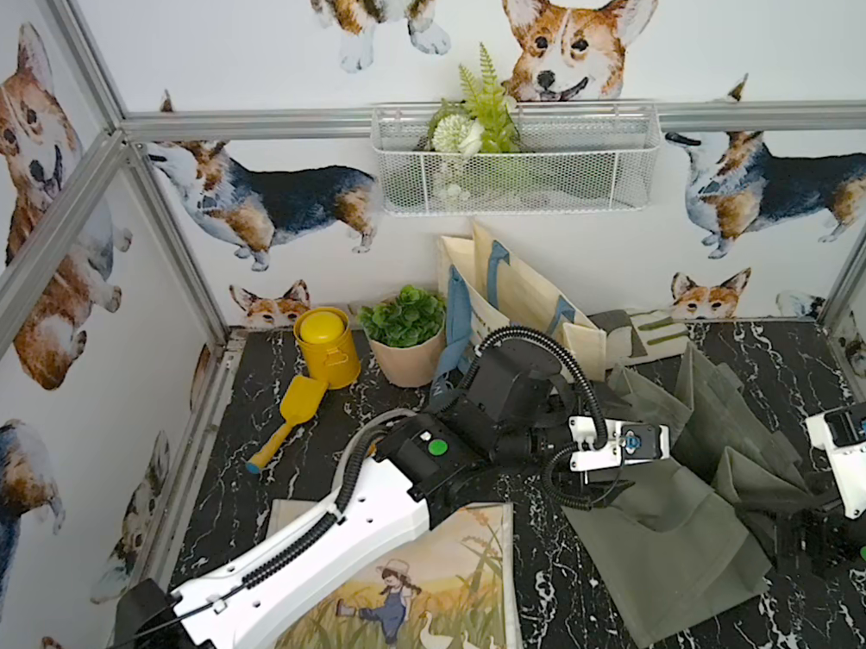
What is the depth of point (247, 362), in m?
1.20
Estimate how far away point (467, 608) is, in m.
0.85
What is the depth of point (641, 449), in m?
0.56
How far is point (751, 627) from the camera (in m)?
0.87
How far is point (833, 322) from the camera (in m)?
1.26
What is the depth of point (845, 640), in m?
0.87
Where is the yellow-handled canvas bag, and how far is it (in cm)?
(443, 614), 85.0 cm
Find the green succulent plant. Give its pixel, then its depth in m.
(413, 316), 1.050 m
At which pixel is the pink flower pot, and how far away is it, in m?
(397, 364), 1.077 m
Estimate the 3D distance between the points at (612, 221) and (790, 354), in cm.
42.2
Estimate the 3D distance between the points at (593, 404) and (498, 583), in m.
0.41
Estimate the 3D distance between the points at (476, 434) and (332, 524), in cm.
14.1
